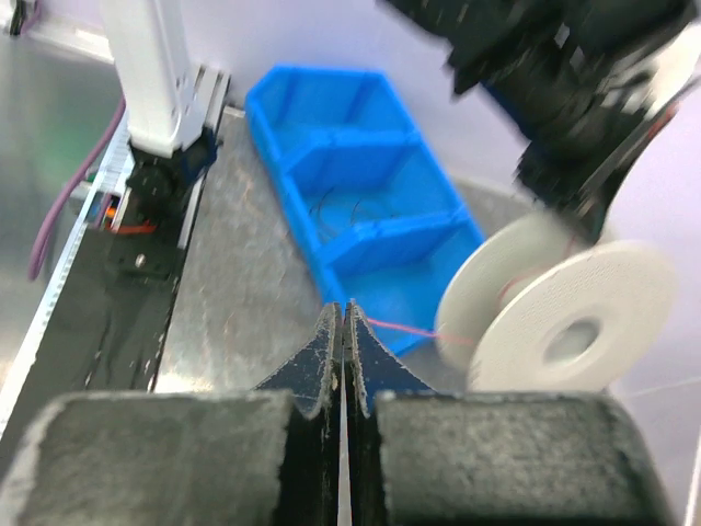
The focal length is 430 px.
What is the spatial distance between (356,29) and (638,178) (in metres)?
0.58

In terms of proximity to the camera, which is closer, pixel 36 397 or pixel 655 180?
pixel 36 397

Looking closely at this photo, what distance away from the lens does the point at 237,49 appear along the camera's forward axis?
0.70 metres

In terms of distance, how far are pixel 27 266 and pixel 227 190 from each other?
0.855ft

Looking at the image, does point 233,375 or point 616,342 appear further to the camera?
point 233,375

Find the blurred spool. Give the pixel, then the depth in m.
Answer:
(559, 323), 0.343 m

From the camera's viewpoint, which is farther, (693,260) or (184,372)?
(693,260)

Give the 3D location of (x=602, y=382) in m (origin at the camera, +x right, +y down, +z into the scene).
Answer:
(0.247, 0.116, 0.411)

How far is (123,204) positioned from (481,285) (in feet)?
1.46

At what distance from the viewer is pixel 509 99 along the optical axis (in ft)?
0.92

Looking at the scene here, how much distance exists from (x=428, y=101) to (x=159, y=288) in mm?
570

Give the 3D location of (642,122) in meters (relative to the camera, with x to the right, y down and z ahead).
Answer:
(0.206, -0.099, 0.296)

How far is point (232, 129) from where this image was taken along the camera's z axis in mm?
686

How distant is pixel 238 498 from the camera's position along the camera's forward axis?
35 millimetres

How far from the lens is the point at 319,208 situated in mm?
669

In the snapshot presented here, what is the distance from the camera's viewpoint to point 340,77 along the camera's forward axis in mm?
694

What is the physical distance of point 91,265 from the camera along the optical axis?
1.613 ft

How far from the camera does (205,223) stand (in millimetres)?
582

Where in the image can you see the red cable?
(400,327)
